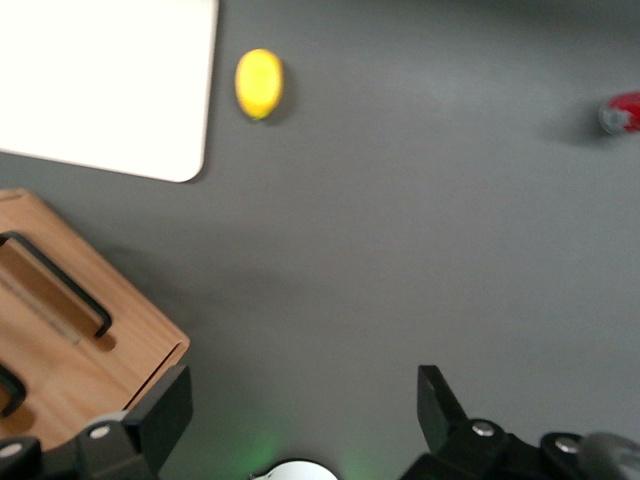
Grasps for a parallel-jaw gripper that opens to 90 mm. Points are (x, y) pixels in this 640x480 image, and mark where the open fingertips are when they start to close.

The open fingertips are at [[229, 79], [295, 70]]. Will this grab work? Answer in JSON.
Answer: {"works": true}

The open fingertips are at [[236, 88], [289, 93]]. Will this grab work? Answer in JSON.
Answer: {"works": true}

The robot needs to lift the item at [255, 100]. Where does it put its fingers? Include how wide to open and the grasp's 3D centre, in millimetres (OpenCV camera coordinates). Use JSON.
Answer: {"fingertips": [[235, 86], [291, 87]], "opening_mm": 74, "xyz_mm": [-82, -205, 512]}

